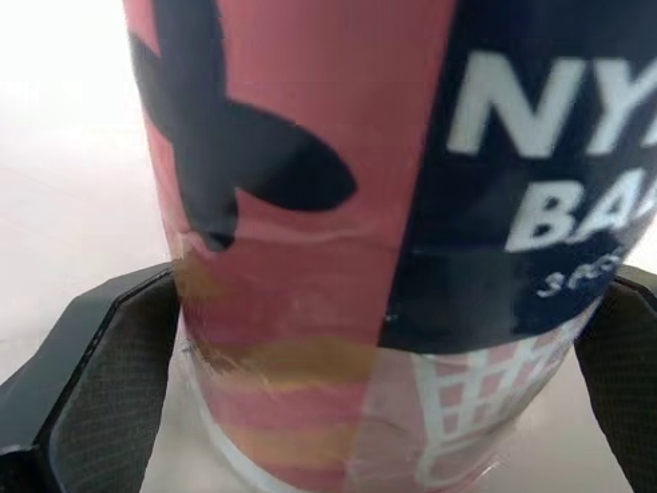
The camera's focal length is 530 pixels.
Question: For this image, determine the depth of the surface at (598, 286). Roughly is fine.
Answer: In camera coordinates, the surface at (598, 286) has a depth of 6 centimetres.

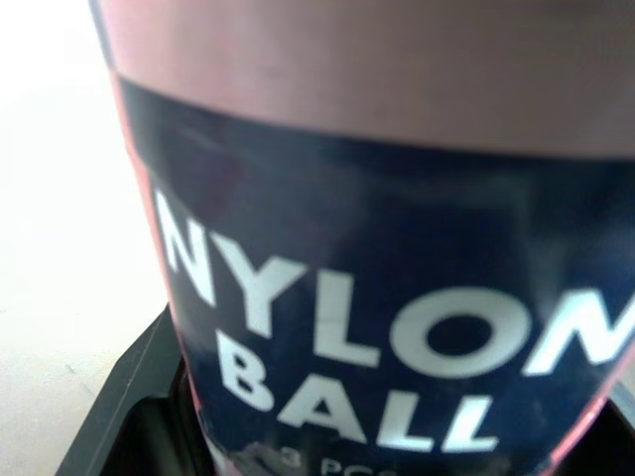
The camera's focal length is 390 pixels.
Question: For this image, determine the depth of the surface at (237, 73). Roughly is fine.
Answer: In camera coordinates, the surface at (237, 73) has a depth of 4 centimetres.

